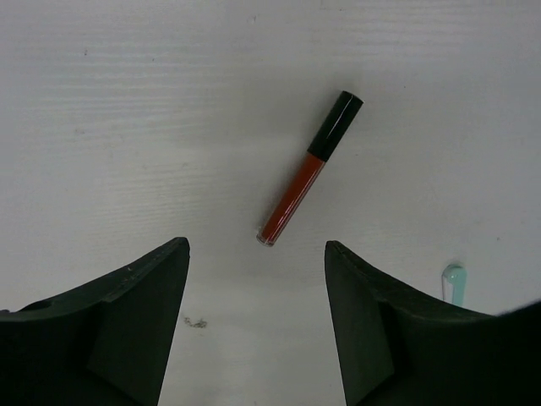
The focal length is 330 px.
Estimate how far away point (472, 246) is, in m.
0.24
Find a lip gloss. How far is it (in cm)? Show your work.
Pixel: (308, 169)
Edge pixels: (264, 244), (353, 94)
Size in pixels = √((353 − 264)² + (244 − 94)²) = 174 px
True size ≈ 10.4 cm
Depth = focal length × true size ÷ size in pixels = 330 × 10.4 ÷ 174 = 19.7 cm
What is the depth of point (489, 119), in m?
0.20
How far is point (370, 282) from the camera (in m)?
0.09
